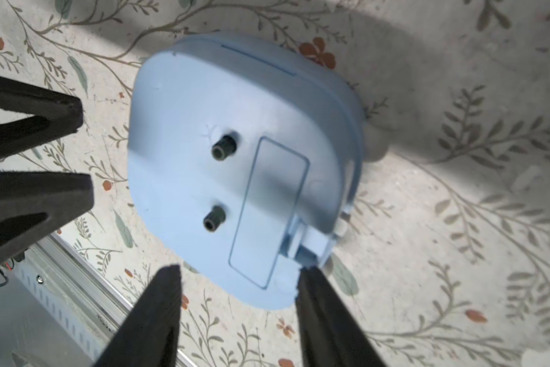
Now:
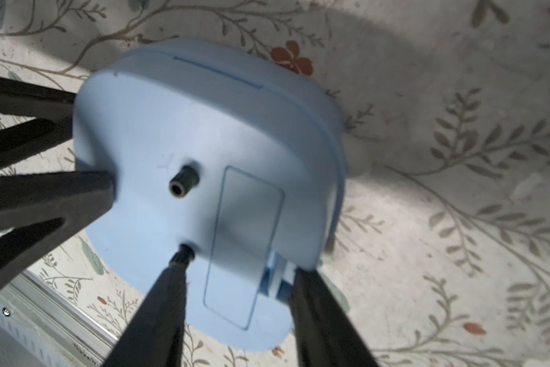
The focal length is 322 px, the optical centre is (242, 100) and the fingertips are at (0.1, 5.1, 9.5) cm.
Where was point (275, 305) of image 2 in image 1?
[293, 265]
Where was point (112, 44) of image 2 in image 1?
[161, 35]
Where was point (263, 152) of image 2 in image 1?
[294, 126]
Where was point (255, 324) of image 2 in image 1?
[273, 284]
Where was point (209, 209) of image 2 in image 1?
[242, 174]
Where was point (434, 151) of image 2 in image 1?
[441, 141]
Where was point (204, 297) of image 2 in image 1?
[230, 257]
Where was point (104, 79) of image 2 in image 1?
[163, 58]
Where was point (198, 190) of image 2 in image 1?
[234, 157]
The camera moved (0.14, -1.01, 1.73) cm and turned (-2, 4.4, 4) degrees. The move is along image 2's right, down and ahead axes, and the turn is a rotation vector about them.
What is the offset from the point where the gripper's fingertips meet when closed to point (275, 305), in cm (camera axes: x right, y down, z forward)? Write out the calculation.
Same point in image 1: (293, 265)
Lens distortion: small
Corrected for the turn = (293, 265) rotated by (2, -4.4, -4) degrees = (278, 246)
Parallax in y = 246 - 305 = -59 px
Pixels from centre = 246 - 100 = 146 px
Depth = (focal length · move down - pixels from centre · move ahead) / parallax = (322 · (-1.01) - 146 · 1.73) / (-59) = (-325.22 - 252.58) / (-59) = -577.8 / (-59) = 9.8 cm
Right of the camera ≈ 1.0 cm
Down from the camera ≈ 5.8 cm
From the fingertips = (right, down, depth) - fingertips = (1.0, 5.8, 9.8) - (0.1, 5.1, 9.5) = (0.9, 0.7, 0.3) cm
Between the fingers? yes
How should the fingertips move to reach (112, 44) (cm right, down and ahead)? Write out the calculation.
Same point in image 1: (161, 35)
Lens distortion: small
Corrected for the turn = (161, 35) rotated by (2, -4.4, -4) degrees = (129, 28)
Parallax in x = 129 - 112 = 17 px
Pixels from centre = 129 - 242 = -113 px
Depth = (focal length · move right - pixels from centre · move ahead) / parallax = (322 · 0.14 - (-113) · 1.73) / 17 = (45.08 - (-195.49)) / 17 = 240.57 / 17 = 14.2 cm
Right of the camera ≈ -5.7 cm
Down from the camera ≈ -2.3 cm
From the fingertips = (right, down, depth) - fingertips = (-5.7, -2.3, 14.2) - (0.1, 5.1, 9.5) = (-5.8, -7.4, 4.7) cm
Between the fingers? no
